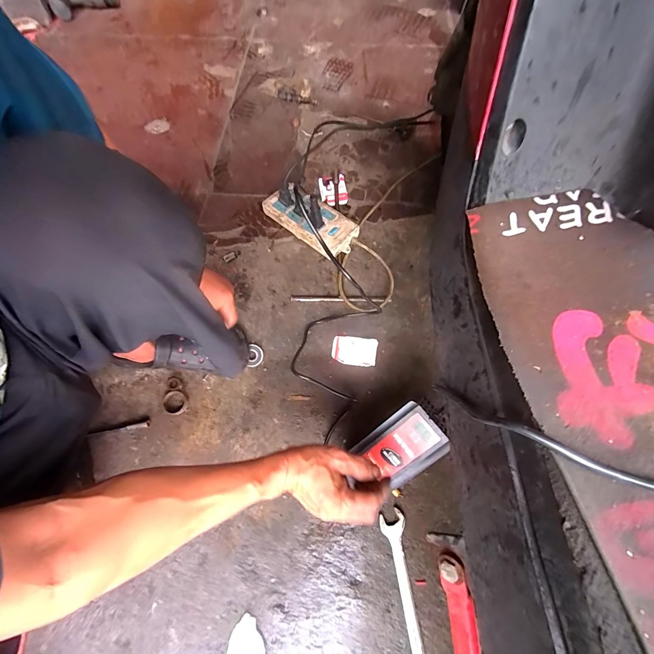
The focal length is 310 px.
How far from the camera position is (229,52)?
0.914m

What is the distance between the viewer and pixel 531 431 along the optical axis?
18.6cm

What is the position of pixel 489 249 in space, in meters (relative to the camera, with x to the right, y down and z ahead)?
(0.124, -0.059, 0.237)

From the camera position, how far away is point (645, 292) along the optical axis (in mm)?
221

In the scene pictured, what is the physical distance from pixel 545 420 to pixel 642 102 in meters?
0.208

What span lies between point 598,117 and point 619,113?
1.2cm

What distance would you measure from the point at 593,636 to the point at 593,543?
0.137 ft

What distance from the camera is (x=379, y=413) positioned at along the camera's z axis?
22.02 inches

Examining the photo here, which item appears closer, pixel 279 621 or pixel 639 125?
pixel 639 125

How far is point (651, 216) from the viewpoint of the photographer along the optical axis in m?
0.218

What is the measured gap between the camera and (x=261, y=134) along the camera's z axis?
30.34 inches

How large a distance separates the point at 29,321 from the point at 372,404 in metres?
0.477

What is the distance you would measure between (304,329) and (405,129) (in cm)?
55.6

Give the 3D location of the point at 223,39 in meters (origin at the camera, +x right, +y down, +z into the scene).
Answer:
(-0.320, -0.890, 0.956)

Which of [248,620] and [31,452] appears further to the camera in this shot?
[248,620]

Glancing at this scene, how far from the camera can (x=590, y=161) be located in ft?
0.728

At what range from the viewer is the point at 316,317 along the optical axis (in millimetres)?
594

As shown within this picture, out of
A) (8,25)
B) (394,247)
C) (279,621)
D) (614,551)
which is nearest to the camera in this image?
(614,551)

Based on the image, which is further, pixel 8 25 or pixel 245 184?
pixel 245 184

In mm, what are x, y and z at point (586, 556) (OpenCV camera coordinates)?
(136, 121, 163)

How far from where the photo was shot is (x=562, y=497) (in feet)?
0.573

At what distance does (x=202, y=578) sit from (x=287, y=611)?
5.45 inches

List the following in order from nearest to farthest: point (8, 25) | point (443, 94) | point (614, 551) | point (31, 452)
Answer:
point (614, 551)
point (8, 25)
point (31, 452)
point (443, 94)
